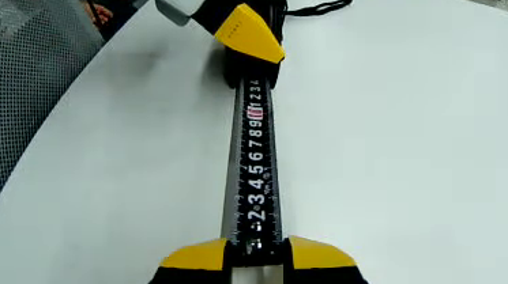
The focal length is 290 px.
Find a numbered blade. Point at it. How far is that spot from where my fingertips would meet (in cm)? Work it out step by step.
Where the fingertips would meet: pixel (269, 235), depth ≈ 12.5 cm
Numbered blade: pixel (251, 215), depth ≈ 12.5 cm
Ahead = object depth - fingertip depth = 12.5 - 12.5 = 0.0 cm
Right of the fingertips ≈ -0.8 cm
Down from the fingertips ≈ -1.1 cm
Total distance = √(ahead² + right² + down²) = √(0.0² + (-0.8)² + (-1.1)²) = 1.4 cm
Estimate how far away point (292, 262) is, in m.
0.085
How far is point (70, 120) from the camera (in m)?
0.202
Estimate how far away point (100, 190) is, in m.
0.154
